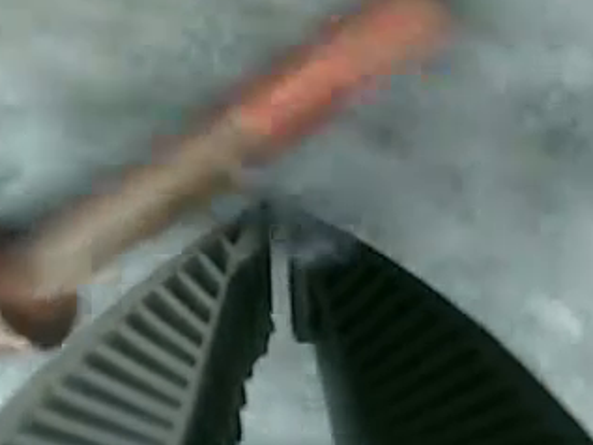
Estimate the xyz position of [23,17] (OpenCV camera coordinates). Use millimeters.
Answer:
(-34, -25, 106)

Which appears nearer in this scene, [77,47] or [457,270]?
[77,47]

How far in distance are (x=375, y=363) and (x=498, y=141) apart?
0.041 metres

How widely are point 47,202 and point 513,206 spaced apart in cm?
7.1

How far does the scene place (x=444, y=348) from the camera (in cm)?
10.1

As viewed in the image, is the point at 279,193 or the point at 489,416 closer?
the point at 489,416

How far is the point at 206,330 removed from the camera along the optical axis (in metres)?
0.105

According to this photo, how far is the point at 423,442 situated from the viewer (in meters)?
0.089

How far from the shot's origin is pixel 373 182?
0.128 metres

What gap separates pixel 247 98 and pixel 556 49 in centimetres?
4.3

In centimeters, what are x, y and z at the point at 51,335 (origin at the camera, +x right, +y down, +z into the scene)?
(-3.7, 1.7, 13.3)

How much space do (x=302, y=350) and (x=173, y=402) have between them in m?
0.052

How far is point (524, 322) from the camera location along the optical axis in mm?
152

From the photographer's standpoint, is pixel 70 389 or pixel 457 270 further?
pixel 457 270

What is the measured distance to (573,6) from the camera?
107mm

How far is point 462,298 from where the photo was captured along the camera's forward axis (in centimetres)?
14.6

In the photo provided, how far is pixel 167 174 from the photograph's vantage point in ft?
0.386

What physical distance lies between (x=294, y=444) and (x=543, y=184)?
0.070 metres

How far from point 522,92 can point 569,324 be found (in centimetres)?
5.4

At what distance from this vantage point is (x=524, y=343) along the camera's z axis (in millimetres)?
155

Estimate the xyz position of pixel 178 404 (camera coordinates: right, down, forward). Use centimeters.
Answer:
(-1.3, 1.9, 9.5)
